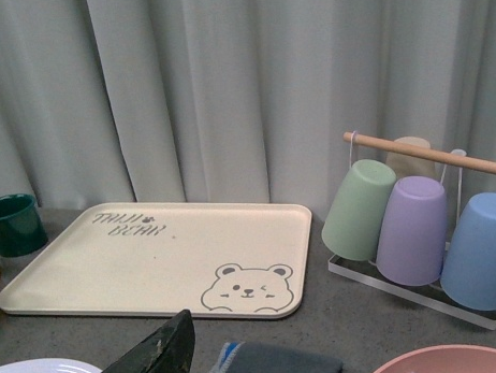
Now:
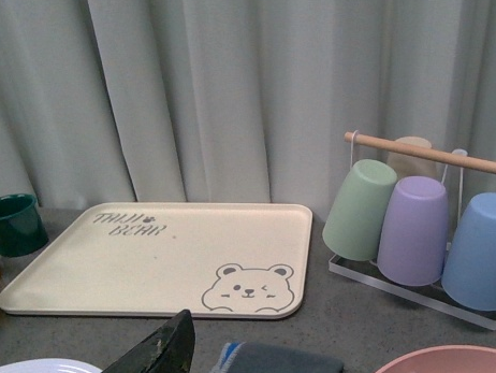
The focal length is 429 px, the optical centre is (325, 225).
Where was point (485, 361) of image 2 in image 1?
[484, 360]
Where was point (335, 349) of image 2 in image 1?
[334, 349]
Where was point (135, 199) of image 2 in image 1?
[135, 199]
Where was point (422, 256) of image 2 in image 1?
[421, 256]
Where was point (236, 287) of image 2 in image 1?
[235, 287]
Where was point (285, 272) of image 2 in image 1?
[284, 272]
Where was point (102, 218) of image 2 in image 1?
[101, 218]
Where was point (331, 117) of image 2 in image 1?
[330, 117]
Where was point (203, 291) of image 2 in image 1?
[202, 291]
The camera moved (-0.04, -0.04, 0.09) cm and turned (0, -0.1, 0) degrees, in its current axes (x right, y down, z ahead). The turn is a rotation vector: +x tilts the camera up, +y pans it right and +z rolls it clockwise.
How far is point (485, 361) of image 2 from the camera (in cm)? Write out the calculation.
In image 1: (484, 360)
Lens distortion: small
With the camera's turn undone = (484, 360) rotated by (0, 0.1, 0) degrees = (485, 360)
Parallax in y = 360 - 361 = -1 px, too small to triangulate
Estimated depth ~ 33.3 cm
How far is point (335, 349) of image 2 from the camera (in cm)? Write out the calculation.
In image 1: (334, 349)
Lens distortion: small
With the camera's turn undone = (334, 349) rotated by (0, 0.1, 0) degrees = (335, 349)
Parallax in x = 335 - 335 = 0 px, too small to triangulate
Estimated depth ~ 46.4 cm
